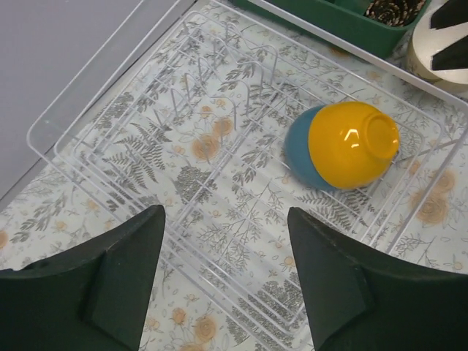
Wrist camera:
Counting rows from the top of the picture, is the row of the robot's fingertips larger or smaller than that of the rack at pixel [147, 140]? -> Larger.
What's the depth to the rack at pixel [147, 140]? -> Roughly 17.6 inches.
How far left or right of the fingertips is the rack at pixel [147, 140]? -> Left 5.0 inches.
